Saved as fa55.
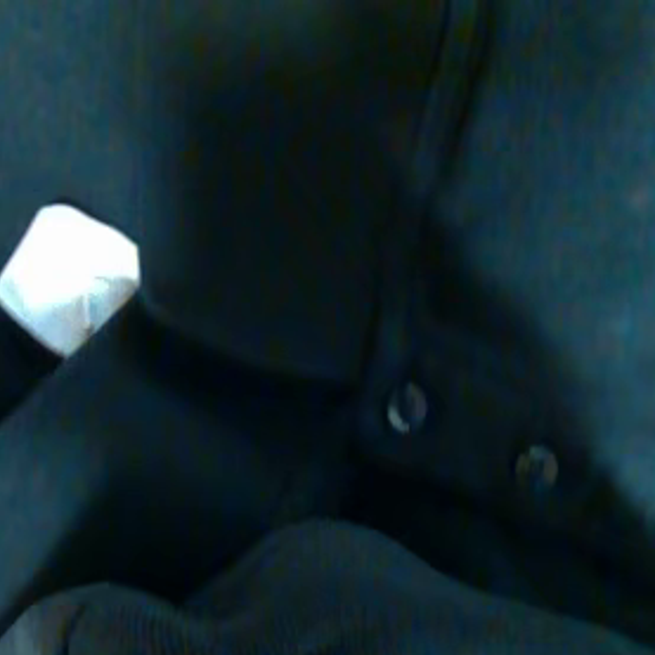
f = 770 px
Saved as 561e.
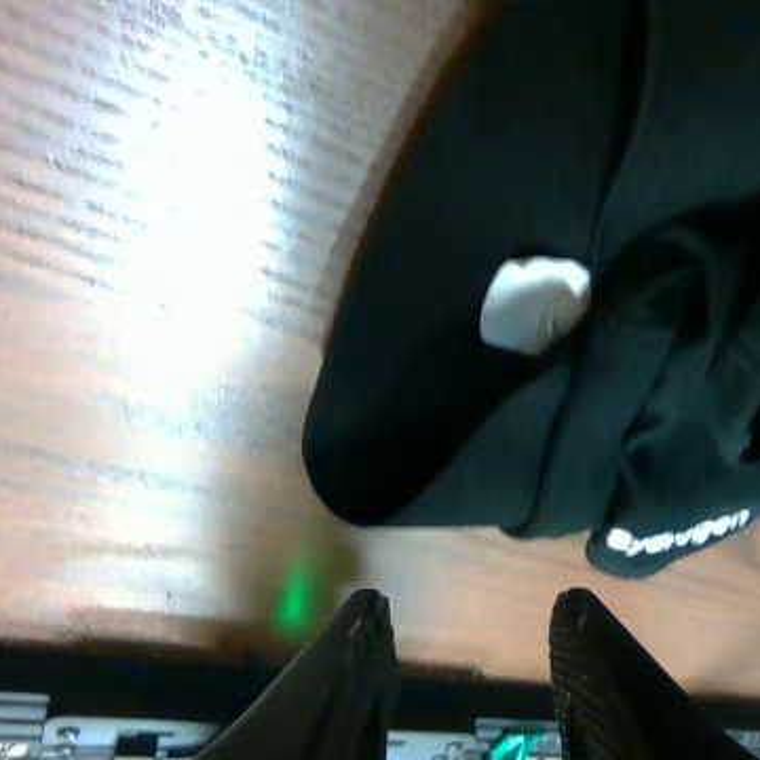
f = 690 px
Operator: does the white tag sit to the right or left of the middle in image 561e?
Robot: Right.
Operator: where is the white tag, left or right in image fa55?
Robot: Left.
